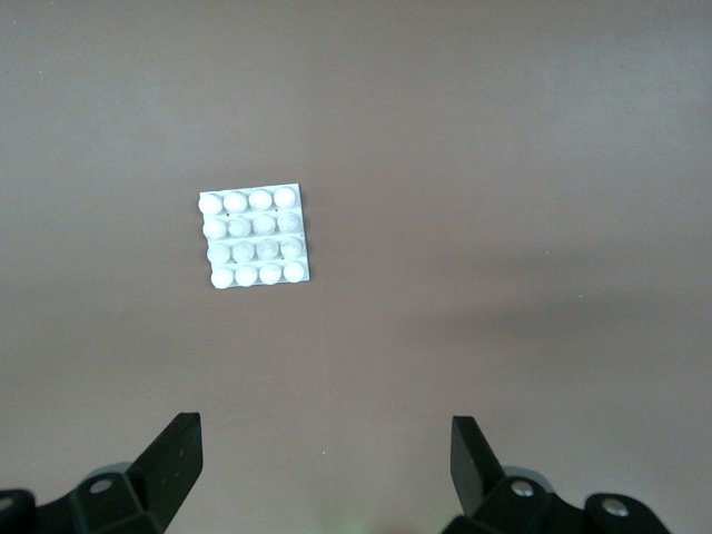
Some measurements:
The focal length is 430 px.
<question>Camera distance of the spot at pixel <525, 348>?</question>
<answer>59.5 centimeters</answer>
<question>Camera distance of the spot at pixel <634, 287>?</question>
<answer>57.6 centimeters</answer>
<question>Camera distance of the spot at pixel <310, 79>?</question>
<answer>52.4 centimeters</answer>
<question>Camera distance of the spot at pixel <296, 91>?</question>
<answer>52.7 centimeters</answer>
<question>Camera distance of the spot at pixel <386, 203>?</question>
<answer>55.6 centimeters</answer>
